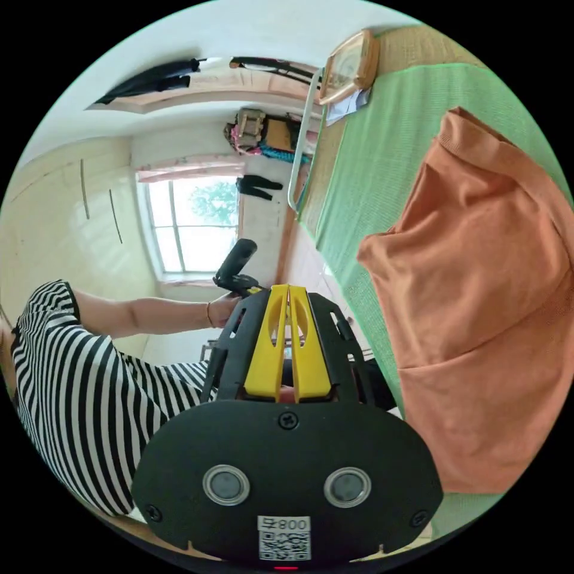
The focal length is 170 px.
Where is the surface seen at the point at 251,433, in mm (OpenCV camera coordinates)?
(-12, 44, 40)

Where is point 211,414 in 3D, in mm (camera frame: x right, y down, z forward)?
(-26, 41, 44)

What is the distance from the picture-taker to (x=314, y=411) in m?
0.05

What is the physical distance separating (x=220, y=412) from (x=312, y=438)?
0.03 meters

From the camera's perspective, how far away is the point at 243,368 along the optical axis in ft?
0.22

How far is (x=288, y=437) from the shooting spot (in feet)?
0.13

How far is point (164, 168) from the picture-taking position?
2.00 meters

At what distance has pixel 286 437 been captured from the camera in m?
0.04

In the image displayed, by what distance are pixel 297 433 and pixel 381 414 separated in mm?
30

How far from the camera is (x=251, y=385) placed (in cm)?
6.0

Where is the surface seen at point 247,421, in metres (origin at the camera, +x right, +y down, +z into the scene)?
(-0.013, 0.041, 0.043)

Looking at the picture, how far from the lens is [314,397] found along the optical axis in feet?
0.19

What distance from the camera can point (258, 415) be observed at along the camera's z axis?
0.148ft

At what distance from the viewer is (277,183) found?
2.61 meters
